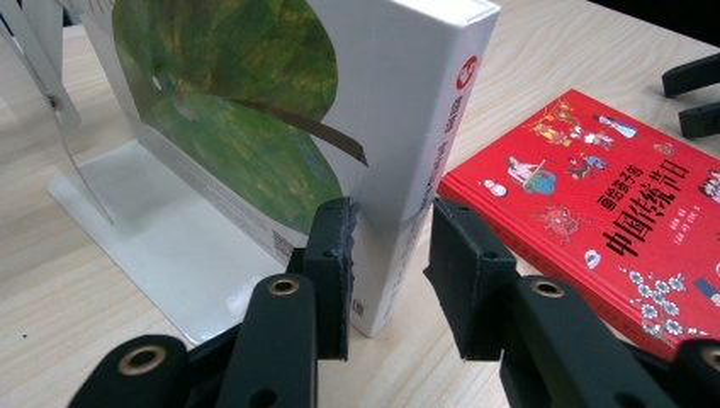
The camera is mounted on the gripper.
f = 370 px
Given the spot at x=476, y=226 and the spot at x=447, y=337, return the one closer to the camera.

spot at x=476, y=226

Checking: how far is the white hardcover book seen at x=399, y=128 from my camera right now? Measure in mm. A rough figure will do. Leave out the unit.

70

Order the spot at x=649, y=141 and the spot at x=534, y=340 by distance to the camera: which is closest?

spot at x=534, y=340

